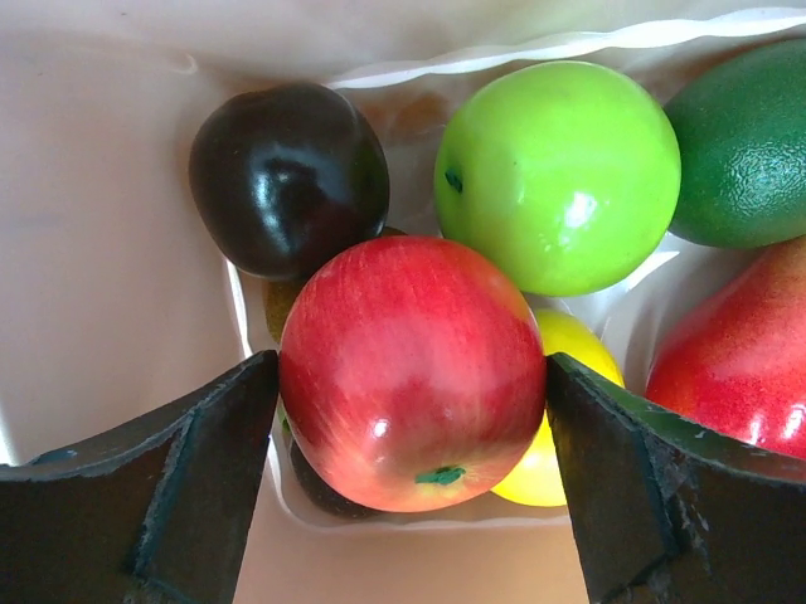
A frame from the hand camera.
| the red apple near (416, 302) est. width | 7 centimetres |
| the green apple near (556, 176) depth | 14 centimetres |
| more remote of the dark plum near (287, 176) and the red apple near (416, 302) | The dark plum |
